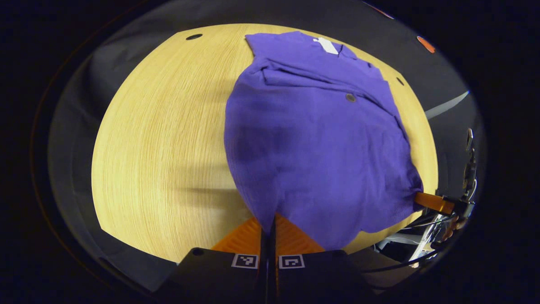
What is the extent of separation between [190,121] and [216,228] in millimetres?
185

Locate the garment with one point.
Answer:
(311,146)

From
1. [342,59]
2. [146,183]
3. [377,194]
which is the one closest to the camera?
[146,183]

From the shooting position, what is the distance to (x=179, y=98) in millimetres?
204

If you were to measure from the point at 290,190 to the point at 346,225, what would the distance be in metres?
0.123

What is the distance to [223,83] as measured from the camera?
22.3 centimetres

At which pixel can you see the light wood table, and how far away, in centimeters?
(158, 151), 17.8 centimeters

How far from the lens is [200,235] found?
6.22 inches

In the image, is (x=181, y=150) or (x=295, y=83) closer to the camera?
(x=181, y=150)

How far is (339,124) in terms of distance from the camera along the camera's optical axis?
225mm

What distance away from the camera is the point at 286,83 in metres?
0.229

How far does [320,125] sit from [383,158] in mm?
158

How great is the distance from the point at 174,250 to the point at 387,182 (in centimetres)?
40.5

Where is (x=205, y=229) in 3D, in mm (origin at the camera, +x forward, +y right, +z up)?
(162, -91, -123)

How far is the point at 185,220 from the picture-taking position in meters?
0.160

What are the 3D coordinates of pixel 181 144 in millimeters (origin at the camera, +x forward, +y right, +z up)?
(186, -131, 13)

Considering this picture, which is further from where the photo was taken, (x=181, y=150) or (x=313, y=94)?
(x=313, y=94)

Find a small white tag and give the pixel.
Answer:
[326, 45]

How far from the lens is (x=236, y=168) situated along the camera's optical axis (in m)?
0.173

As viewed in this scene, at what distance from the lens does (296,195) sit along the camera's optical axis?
0.182 metres
